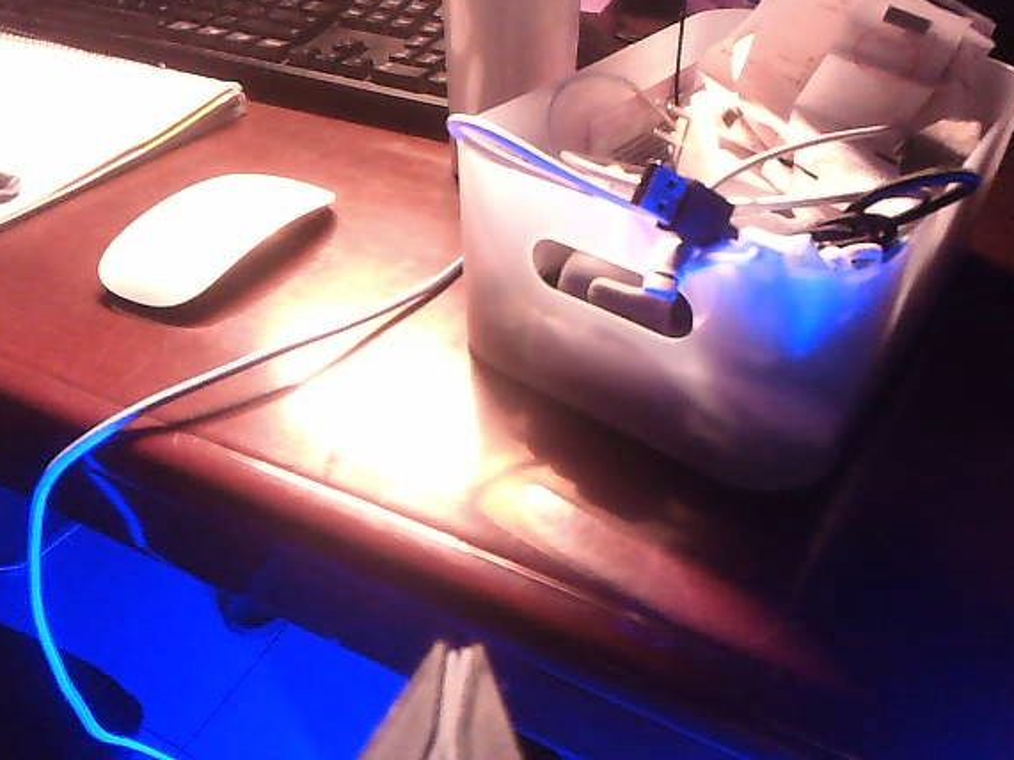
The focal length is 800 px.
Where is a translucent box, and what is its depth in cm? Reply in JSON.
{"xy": [737, 352], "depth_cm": 23.4}
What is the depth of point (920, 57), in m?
0.31
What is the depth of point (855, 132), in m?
0.32
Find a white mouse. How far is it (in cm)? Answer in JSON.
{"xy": [213, 237], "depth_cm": 37.0}
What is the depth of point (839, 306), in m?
0.22
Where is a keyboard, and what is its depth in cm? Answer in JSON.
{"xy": [221, 6], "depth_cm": 58.5}
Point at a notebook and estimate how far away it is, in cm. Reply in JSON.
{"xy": [61, 114], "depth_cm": 48.0}
